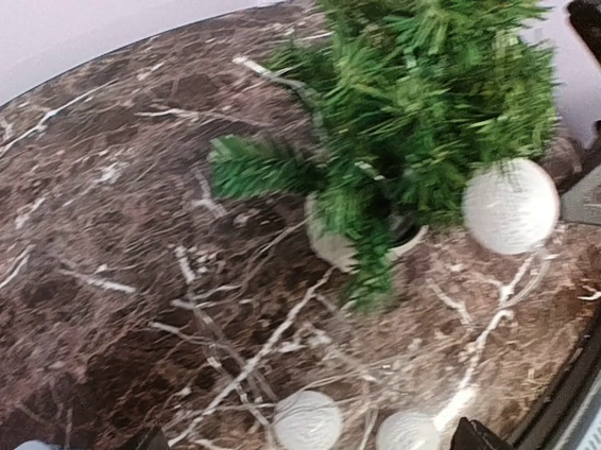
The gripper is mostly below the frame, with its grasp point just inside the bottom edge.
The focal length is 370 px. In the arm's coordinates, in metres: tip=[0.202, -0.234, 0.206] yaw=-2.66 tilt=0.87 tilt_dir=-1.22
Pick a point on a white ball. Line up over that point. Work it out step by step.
White ball: pixel (511, 201)
Where the gripper would land: (275, 428)
Gap right in the picture ≈ 0.097 m
Gap up in the picture ≈ 0.096 m
Picture right, in the arm's axes = (cos(yaw), sin(yaw)) = (cos(-2.66), sin(-2.66)) = (-0.886, -0.463)
Picture up, in the arm's axes = (-sin(yaw), cos(yaw)) = (0.463, -0.886)
Move = gap right × picture right + gap up × picture up = 0.097 × (-0.886, -0.463) + 0.096 × (0.463, -0.886) = (-0.041, -0.130) m
Goal = tip + move = (0.202, -0.234) + (-0.041, -0.130) = (0.161, -0.364) m
Length of the move = √((-0.041)² + (-0.130)²) = 0.136 m
Lined up to begin with (within 0.02 m)? 0.136 ≥ 0.02, so no
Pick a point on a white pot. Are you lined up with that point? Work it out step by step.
White pot: pixel (331, 248)
Where the gripper would land: (275, 428)
Gap right in the picture ≈ 0.044 m
Gap up in the picture ≈ 0.145 m
Picture right, in the arm's axes = (cos(yaw), sin(yaw)) = (cos(-2.66), sin(-2.66)) = (-0.886, -0.463)
Picture up, in the arm's axes = (-sin(yaw), cos(yaw)) = (0.463, -0.886)
Move = gap right × picture right + gap up × picture up = 0.044 × (-0.886, -0.463) + 0.145 × (0.463, -0.886) = (0.028, -0.149) m
Goal = tip + move = (0.202, -0.234) + (0.028, -0.149) = (0.230, -0.383) m
Length of the move = √(0.028² + (-0.149)²) = 0.152 m
Lined up (within 0.02 m)? 0.152 ≥ 0.02, so no
